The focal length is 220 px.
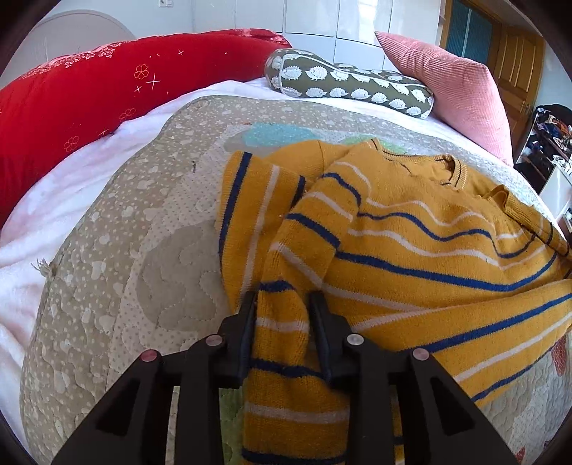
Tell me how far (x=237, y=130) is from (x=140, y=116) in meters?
0.265

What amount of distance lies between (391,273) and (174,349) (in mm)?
129

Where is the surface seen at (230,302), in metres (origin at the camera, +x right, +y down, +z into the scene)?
(-0.030, 0.035, 0.116)

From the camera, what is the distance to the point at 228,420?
82 mm

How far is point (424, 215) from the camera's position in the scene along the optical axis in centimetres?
13.3

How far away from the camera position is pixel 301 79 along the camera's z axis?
344 millimetres

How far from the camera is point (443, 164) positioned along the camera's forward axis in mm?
227

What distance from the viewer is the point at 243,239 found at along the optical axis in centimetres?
12.7

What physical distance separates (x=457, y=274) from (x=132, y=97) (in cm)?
52.0

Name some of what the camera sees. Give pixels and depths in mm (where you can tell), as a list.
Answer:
- pink cushion [450, 85]
- long red bolster [89, 93]
- small mustard-yellow sweater [422, 235]: 122 mm
- green hedgehog-print pillow [350, 89]: 368 mm
- quilted bedspread [118, 250]: 136 mm

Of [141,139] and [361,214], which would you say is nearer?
[361,214]

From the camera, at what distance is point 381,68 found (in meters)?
1.307

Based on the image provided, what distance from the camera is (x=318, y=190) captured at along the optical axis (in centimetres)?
12.8

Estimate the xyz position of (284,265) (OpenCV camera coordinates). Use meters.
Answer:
(0.000, 0.012, 0.107)

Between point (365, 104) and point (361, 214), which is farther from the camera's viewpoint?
point (365, 104)

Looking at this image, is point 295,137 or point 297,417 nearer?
point 297,417

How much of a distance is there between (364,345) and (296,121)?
289 mm

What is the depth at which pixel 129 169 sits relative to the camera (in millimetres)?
196
